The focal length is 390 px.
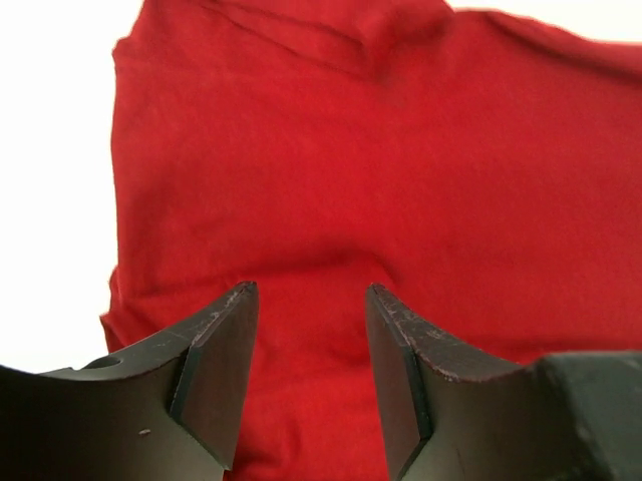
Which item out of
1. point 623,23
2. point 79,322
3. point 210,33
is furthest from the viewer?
point 79,322

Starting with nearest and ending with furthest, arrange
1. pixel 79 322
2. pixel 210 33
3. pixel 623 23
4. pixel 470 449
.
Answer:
pixel 470 449, pixel 623 23, pixel 210 33, pixel 79 322

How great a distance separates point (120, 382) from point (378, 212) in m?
0.198

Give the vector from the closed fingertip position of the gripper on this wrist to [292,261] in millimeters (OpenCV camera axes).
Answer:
(-14, -7, 100)

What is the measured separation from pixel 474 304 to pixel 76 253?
0.917ft

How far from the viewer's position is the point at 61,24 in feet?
0.876

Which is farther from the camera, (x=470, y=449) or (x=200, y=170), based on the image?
(x=200, y=170)

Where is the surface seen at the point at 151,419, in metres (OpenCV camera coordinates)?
(-0.028, 0.029, 0.064)

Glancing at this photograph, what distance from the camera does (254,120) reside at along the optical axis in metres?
0.244

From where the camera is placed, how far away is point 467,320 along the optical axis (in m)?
0.233

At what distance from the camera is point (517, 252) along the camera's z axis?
225mm

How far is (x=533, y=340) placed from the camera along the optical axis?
0.227 m

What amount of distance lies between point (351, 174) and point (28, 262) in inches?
10.05

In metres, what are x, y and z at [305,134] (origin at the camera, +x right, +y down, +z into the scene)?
(-0.011, -0.068, 0.241)

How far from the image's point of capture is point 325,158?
241 mm

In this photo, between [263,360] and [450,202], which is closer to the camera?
[450,202]

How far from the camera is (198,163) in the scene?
0.822ft

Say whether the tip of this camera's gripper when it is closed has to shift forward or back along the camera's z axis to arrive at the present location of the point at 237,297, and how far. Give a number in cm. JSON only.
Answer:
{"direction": "back", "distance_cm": 2.4}

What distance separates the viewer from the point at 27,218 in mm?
292

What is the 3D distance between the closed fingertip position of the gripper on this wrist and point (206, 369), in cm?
6.3

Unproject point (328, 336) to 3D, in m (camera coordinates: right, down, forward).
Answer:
(0.003, 0.057, 0.247)

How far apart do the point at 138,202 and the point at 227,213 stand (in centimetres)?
5.7

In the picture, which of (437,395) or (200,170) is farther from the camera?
(200,170)

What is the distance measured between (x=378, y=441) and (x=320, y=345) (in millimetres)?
75

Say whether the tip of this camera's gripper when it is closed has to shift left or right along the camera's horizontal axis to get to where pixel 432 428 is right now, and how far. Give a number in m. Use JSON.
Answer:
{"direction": "right", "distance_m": 0.023}

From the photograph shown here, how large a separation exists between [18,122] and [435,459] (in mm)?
349

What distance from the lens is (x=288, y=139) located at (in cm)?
24.3
